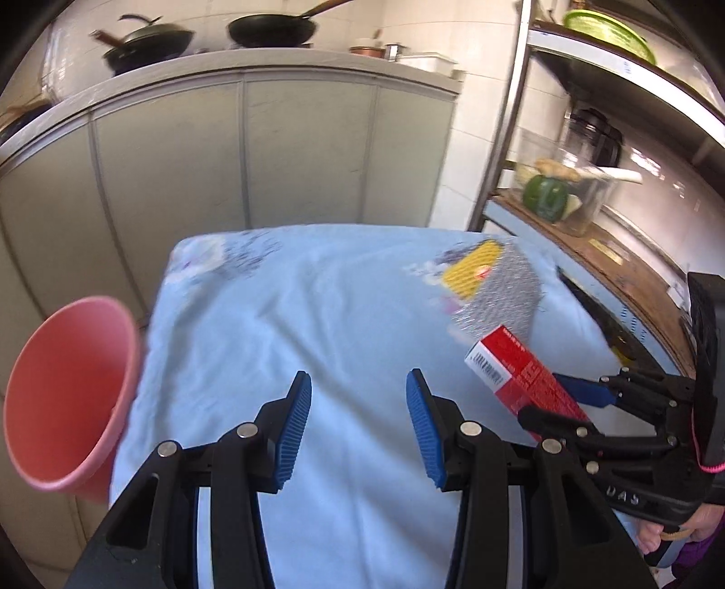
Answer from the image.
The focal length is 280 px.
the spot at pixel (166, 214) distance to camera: 57.7 centimeters
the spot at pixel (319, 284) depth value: 28.1 centimeters
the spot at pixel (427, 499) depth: 14.5 centimeters
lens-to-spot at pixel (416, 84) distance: 69.0 centimeters
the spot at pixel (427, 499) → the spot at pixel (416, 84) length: 102.7 centimeters
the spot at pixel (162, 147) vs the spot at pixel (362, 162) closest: the spot at pixel (162, 147)
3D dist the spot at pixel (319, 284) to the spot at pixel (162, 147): 58.9 centimeters
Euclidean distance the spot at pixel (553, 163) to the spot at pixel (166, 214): 88.2 centimeters
